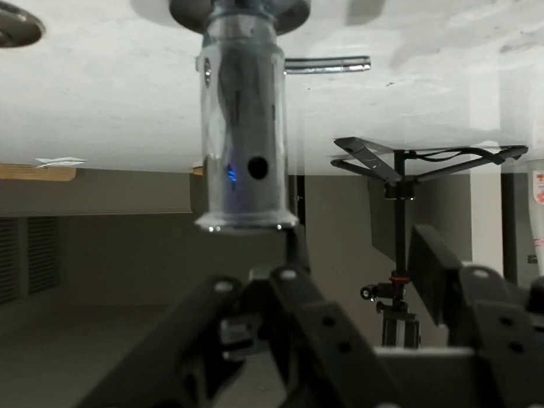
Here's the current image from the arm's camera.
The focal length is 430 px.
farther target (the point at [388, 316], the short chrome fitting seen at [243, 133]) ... The point at [388, 316].
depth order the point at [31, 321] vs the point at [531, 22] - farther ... The point at [31, 321].
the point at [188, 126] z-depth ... 0.42 m.
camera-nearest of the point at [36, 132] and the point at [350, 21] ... The point at [350, 21].
